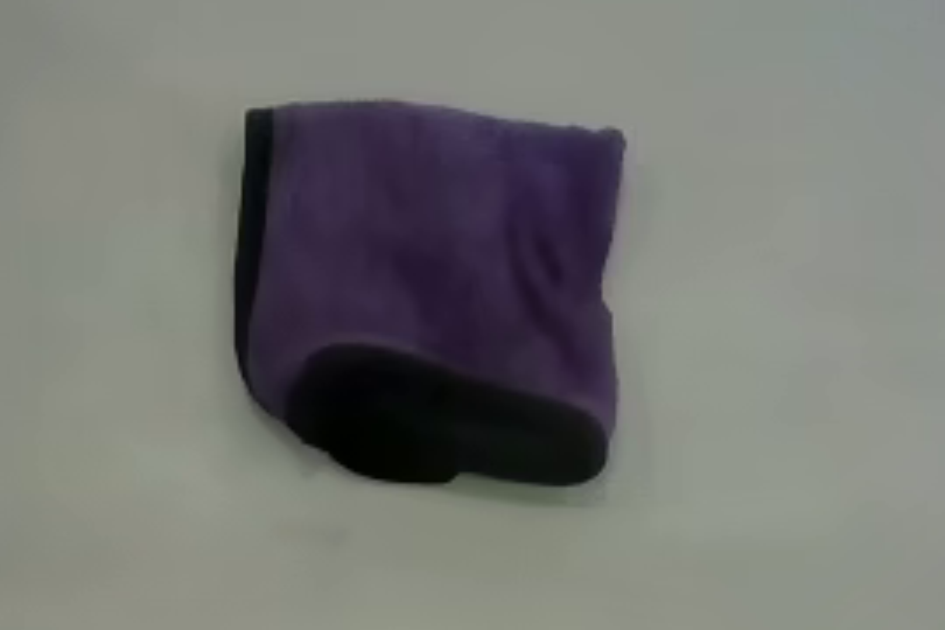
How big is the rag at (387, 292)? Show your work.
Real size: about 10.0 cm
Edge pixels: (235, 288), (602, 299)
Size in pixels = sqrt((602 - 235)^2 + (299 - 288)^2) = 367 px
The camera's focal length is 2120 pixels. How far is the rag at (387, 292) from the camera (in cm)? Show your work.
Distance = focal length * real size / size in pixels = 2120 * 10.0 / 367 = 57.8 cm
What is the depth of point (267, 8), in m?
0.663
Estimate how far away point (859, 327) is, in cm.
59.1
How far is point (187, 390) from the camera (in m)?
0.587
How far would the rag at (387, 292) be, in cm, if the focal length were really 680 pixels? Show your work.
Distance = focal length * real size / size in pixels = 680 * 10.0 / 367 = 18.5 cm
